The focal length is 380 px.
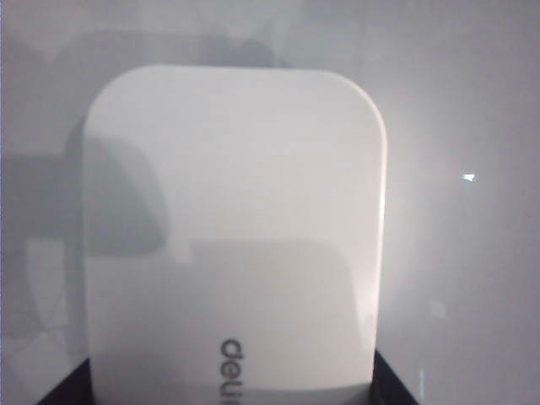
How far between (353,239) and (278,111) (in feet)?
0.094

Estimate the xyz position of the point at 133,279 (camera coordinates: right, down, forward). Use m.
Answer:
(-0.027, 0.015, 0.074)

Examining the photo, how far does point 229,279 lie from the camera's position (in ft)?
0.246

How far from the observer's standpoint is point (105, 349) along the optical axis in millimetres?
75

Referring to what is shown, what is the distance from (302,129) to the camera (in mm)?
73

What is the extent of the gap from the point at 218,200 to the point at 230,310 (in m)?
0.022

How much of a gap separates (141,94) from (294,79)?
0.092 ft

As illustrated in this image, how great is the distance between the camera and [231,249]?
74mm

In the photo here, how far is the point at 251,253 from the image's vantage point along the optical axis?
0.245 ft

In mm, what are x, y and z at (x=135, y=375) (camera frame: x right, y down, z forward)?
(-28, 35, 77)

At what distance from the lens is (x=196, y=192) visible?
7.3 centimetres

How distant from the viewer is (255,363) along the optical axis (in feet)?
0.255

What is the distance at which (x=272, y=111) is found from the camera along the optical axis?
72 mm

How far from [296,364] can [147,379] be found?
0.098 feet

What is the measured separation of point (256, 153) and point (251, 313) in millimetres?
31

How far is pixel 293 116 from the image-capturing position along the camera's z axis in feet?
0.237

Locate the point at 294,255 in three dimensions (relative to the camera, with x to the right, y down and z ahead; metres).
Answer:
(0.004, 0.011, 0.075)
